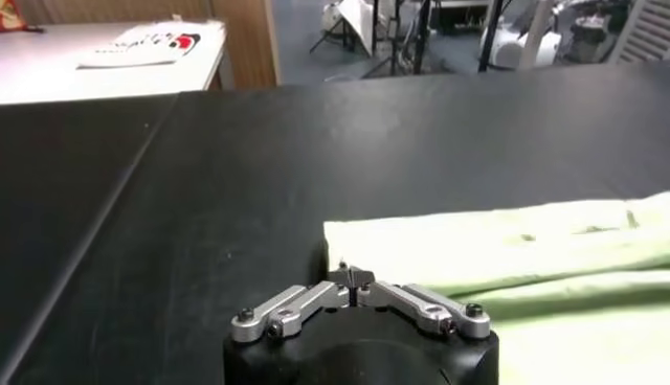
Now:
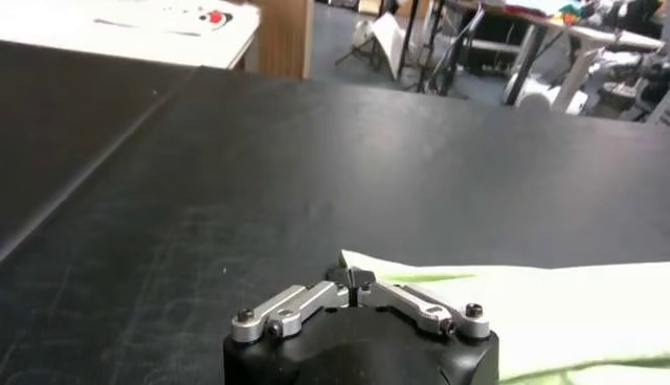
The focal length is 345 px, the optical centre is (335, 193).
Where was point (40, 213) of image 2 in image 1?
[85, 241]
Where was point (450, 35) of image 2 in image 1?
[416, 1]
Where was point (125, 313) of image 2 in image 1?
[166, 298]
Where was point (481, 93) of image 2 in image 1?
[456, 53]
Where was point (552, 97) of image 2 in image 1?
[522, 45]
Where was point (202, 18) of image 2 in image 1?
[173, 45]
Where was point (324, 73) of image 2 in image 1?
[299, 65]
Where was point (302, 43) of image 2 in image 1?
[268, 46]
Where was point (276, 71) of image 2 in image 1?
[251, 76]
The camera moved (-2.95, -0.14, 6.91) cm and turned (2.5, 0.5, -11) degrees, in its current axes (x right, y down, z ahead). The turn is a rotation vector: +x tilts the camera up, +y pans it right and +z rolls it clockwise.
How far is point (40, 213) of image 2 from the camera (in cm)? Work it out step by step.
Match in image 1: (85, 241)
Lens distortion: small
Without the rotation = (85, 241) rotated by (-2.5, -0.5, 11) degrees = (73, 207)
Shift in x = 73 − 40 = 33 px
Pixels from centre = 73 − 335 = -262 px
Depth = (focal length × move right − pixels from centre × move ahead) ÷ shift = (345 × (-2.95) − (-262) × 6.91) ÷ 33 = (-1017.75 − (-1810.42)) ÷ 33 = 792.67 ÷ 33 = 24.0 cm
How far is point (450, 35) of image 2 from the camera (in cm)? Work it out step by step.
Match in image 1: (416, 1)
Lens distortion: small
Without the rotation = (416, 1) rotated by (-2.5, -0.5, 11) degrees = (444, 39)
Shift in x = 444 − 450 = -6 px, too small to triangulate
Depth ≈ 354.8 cm
